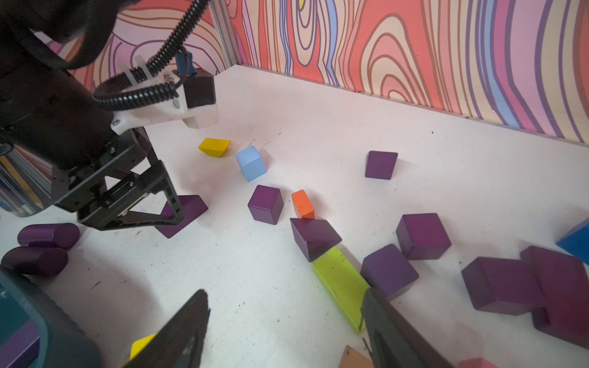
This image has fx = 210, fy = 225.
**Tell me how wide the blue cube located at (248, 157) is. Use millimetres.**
Approx. 32 millimetres.

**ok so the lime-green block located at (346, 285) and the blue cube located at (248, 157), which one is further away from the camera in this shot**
The blue cube.

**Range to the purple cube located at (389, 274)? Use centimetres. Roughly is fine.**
Approx. 16 centimetres.

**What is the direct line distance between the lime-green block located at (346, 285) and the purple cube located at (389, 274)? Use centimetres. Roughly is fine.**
Approx. 4 centimetres.

